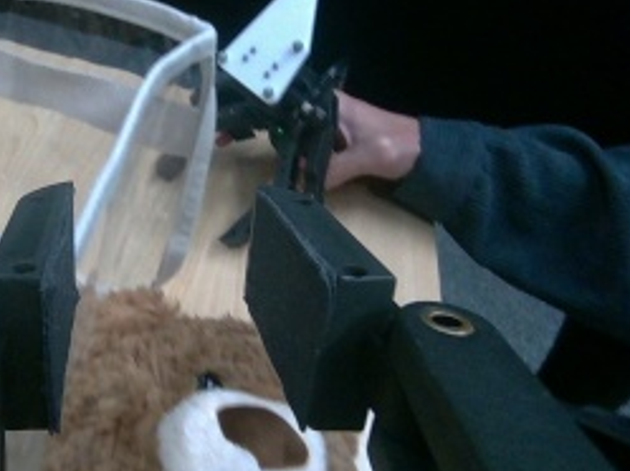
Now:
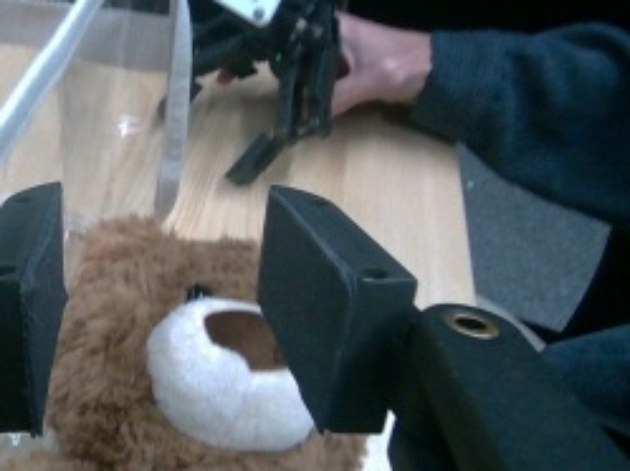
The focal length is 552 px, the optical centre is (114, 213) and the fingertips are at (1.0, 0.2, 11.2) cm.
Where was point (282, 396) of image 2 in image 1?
out of view
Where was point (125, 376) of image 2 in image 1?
[135, 461]
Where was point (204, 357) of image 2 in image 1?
[217, 453]
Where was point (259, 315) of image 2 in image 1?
[269, 411]
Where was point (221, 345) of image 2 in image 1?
[233, 442]
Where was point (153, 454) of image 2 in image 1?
out of view
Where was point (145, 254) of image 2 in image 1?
[155, 332]
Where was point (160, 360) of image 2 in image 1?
[172, 450]
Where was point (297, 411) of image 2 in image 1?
out of view
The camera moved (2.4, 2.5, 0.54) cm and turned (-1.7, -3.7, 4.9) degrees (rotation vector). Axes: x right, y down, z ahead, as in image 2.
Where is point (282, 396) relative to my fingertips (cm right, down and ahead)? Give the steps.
Same point in image 1: out of view, so can't triangulate
Estimated depth ≈ 17.8 cm
Right of the camera = (x - centre x) * depth / focal length = (282 - 114) * 17.8 / 552 = 5.4 cm
Down from the camera = (y - centre y) * depth / focal length = (396 - 213) * 17.8 / 552 = 5.9 cm
From the fingertips = (right, down, depth) - fingertips = (5.4, 5.9, 17.8) - (1.0, 0.2, 11.2) = (4.4, 5.7, 6.6) cm
Between the fingers? no
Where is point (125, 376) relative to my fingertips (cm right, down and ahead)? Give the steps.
Same point in image 1: (135, 461)
Lens distortion: small
Without the rotation = (135, 461) rotated by (1.7, 3.7, -4.9) degrees = (191, 439)
Shift in x = 191 - 125 = 66 px
Pixels from centre = 191 - 114 = 77 px
Depth = (focal length * move right - pixels from centre * move ahead) / shift = (552 * 2.4 - 77 * 0.54) / 66 = (1324.8 - 41.58) / 66 = 1283.22 / 66 = 19.4 cm
Right of the camera = (x - centre x) * depth / focal length = (125 - 114) * 19.4 / 552 = 0.4 cm
Down from the camera = (y - centre y) * depth / focal length = (376 - 213) * 19.4 / 552 = 5.7 cm
From the fingertips = (right, down, depth) - fingertips = (0.4, 5.7, 19.4) - (1.0, 0.2, 11.2) = (-0.6, 5.5, 8.2) cm
Between the fingers? no
